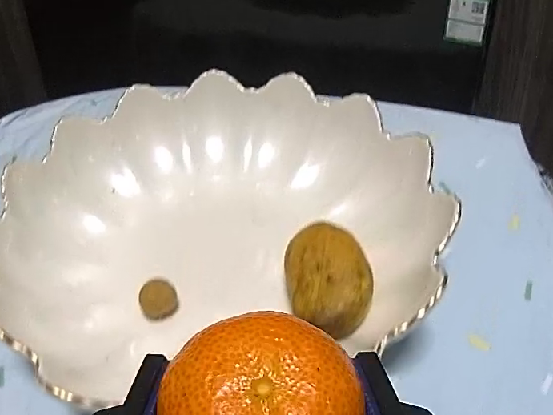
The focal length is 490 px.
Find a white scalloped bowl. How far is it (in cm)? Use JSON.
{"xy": [192, 188], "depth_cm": 37.0}
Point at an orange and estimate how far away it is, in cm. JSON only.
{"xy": [262, 398], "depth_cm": 8.9}
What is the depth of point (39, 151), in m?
0.427
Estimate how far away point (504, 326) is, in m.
0.272
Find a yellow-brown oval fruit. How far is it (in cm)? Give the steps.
Location: (325, 264)
Opposite edges: (285, 251), (371, 302)
Apparent size = √((371 - 285)² + (302 - 251)²) = 100 px
Actual size ≈ 5.7 cm
Distance from the camera = focal length × actual size / apparent size = 490 × 5.7 / 100 = 27.9 cm
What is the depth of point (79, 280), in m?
0.307
